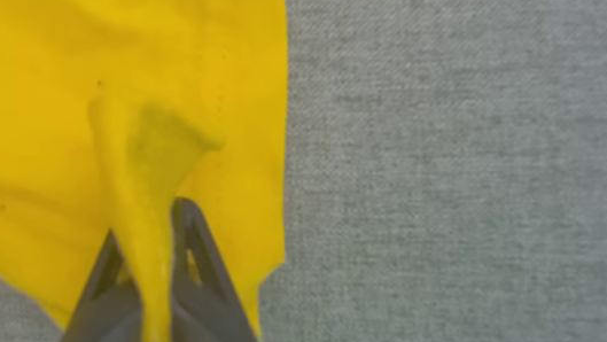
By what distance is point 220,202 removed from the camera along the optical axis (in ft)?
0.39

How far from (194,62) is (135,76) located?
13 millimetres

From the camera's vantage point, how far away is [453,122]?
0.12 m

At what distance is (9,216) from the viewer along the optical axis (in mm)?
111

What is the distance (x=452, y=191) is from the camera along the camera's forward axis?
0.12 metres

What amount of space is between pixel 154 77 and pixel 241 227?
37 mm

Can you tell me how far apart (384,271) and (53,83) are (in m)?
0.08

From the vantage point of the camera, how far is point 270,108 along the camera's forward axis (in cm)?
12.1

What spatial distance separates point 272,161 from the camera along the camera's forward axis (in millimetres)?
121

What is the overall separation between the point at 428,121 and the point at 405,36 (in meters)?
0.02

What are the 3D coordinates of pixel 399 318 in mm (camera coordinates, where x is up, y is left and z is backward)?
(-29, -18, -121)

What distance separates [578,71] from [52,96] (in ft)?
0.34

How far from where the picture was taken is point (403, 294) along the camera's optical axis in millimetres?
121

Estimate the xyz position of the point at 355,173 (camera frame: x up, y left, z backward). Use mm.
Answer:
(-1, -10, -122)

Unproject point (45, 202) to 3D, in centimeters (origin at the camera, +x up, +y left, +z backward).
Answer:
(-0.7, 5.3, -11.1)

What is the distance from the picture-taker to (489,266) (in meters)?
0.12

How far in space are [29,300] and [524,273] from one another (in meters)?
0.10

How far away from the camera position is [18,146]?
0.362 ft
